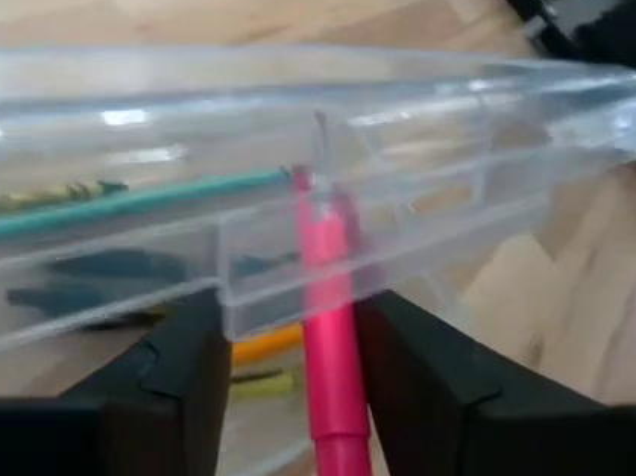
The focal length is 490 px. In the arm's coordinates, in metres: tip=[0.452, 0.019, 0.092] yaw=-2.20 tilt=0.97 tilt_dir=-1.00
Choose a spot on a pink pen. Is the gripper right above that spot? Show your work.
Pink pen: at (327, 306)
Going straight down, the gripper lands at: (299, 304)
Gap right in the image ≈ -0.006 m, ignoring height (the point only appears right of the landing spot because of the viewpoint)
Gap up in the image ≈ -0.008 m
Image right, in the arm's axes = (cos(yaw), sin(yaw)) = (cos(-2.20), sin(-2.20)) = (-0.589, -0.808)
Image up, in the arm's axes = (-sin(yaw), cos(yaw)) = (0.808, -0.589)
Move = gap right × image right + gap up × image up = -0.006 × (-0.589, -0.808) + (-0.008) × (0.808, -0.589) = (-0.003, 0.010) m
Goal = tip + move = (0.452, 0.019) + (-0.003, 0.010) = (0.449, 0.029) m
Length of the move = √((-0.003)² + 0.010²) = 0.010 m
Lined up (within 0.02 m)? 0.010 < 0.02, so yes
